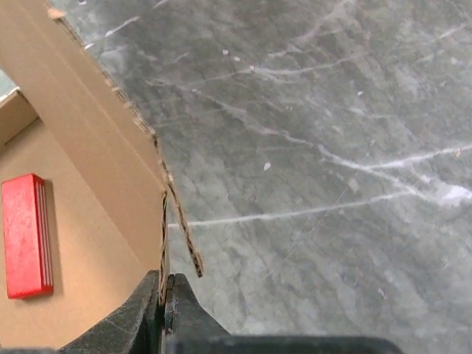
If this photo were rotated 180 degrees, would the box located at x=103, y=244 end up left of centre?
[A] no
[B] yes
[A] no
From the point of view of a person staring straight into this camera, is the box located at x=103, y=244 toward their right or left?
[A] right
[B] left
[A] right
